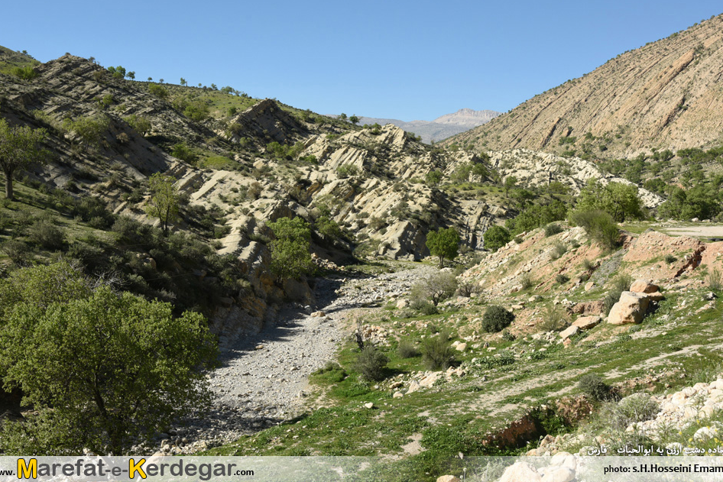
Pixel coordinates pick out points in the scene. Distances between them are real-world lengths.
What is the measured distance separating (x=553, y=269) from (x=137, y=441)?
84.5ft

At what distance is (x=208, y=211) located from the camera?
180 feet

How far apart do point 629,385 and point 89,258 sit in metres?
29.8

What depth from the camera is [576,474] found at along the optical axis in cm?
766

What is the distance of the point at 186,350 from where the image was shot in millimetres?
14461

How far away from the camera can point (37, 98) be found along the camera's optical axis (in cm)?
6798

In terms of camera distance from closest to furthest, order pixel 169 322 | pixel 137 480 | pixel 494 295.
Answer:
pixel 137 480 < pixel 169 322 < pixel 494 295

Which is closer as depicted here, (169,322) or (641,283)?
(169,322)

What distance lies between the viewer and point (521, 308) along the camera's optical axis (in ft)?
77.4

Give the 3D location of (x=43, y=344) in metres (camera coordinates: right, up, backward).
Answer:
(-9.35, -3.04, -11.63)

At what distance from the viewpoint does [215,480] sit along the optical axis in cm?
1096

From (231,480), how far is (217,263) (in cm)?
2728

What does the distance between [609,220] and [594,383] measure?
17328 mm

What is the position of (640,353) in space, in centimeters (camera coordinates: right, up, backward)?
(983, -397, -1414)

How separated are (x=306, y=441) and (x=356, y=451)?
233cm

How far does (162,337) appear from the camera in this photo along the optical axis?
1370cm

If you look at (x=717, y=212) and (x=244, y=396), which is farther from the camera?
(x=717, y=212)

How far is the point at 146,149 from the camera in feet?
223

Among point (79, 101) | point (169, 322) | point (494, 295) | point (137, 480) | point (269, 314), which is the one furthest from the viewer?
point (79, 101)

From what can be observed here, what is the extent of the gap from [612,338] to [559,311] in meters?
4.04

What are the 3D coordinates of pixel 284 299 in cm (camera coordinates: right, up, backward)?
(-798, -611, -4118)

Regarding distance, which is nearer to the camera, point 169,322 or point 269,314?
point 169,322

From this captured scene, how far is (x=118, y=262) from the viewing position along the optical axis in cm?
2732
